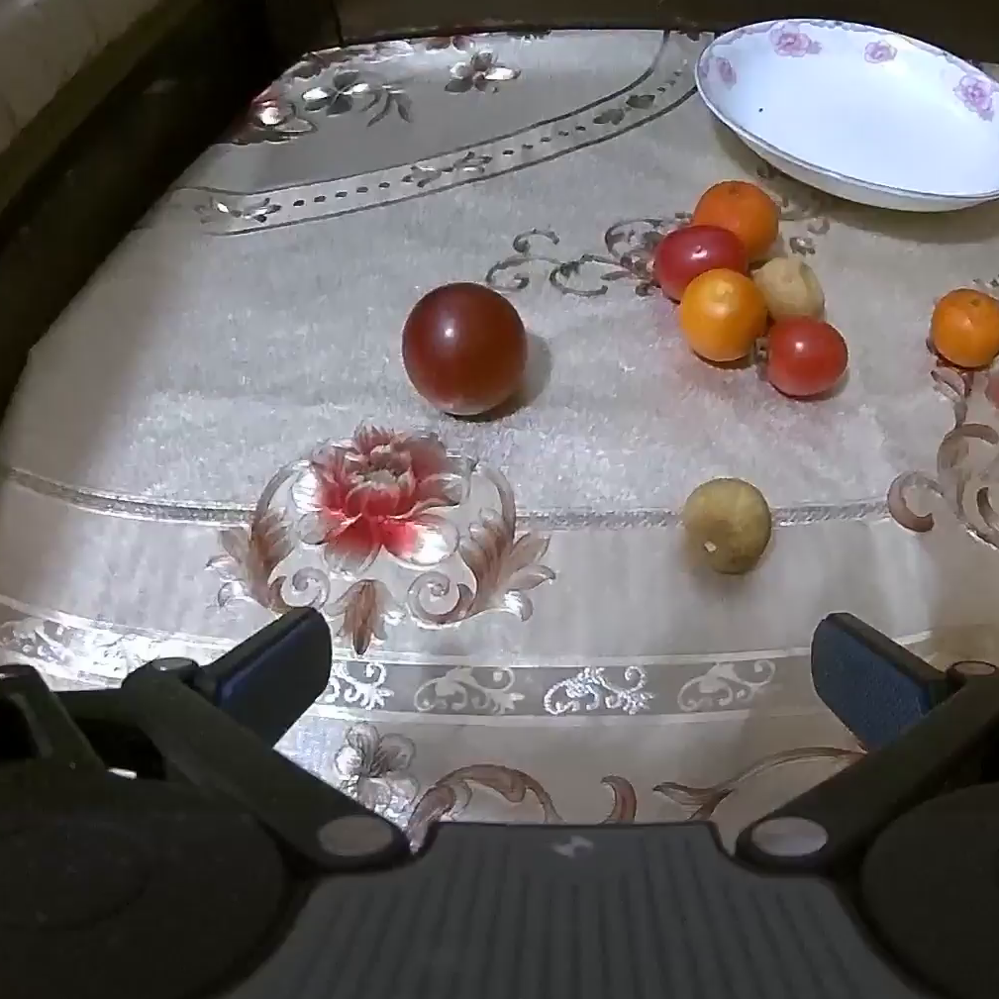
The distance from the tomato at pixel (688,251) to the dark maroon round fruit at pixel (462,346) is 9.4 centimetres.
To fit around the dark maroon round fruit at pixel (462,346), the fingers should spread 3.9 centimetres.
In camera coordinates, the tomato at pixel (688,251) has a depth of 26.1 centimetres.
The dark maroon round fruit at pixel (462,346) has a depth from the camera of 22.3 centimetres.
